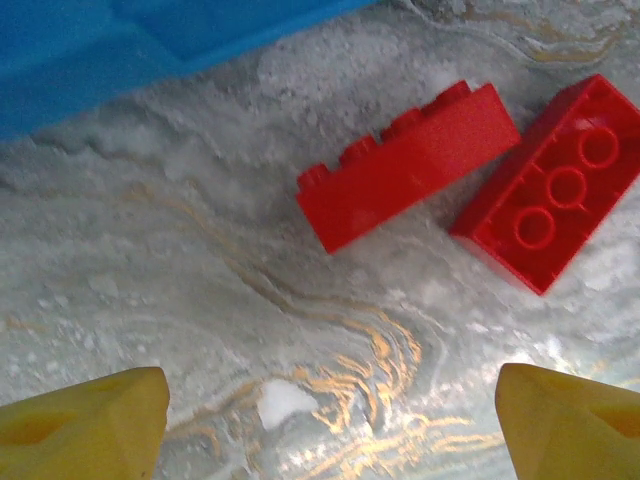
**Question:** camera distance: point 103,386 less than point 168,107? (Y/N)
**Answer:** Y

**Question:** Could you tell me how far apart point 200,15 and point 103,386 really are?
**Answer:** 3.3 inches

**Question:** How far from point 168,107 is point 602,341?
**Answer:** 7.2 inches

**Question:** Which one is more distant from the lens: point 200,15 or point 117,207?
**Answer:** point 117,207

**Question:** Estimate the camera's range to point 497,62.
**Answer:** 5.5 inches

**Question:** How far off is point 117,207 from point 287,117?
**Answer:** 2.6 inches

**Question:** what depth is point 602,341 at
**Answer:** 5.9 inches

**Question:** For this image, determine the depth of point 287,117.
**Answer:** 5.3 inches

